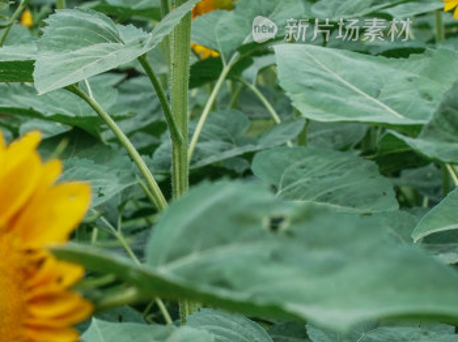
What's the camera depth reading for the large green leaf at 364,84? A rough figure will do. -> 1328 mm
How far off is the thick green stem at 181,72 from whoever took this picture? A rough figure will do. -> 1479 mm
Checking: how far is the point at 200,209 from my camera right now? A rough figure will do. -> 938 mm
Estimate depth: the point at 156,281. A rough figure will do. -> 911 mm
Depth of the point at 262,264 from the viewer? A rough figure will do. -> 916 mm
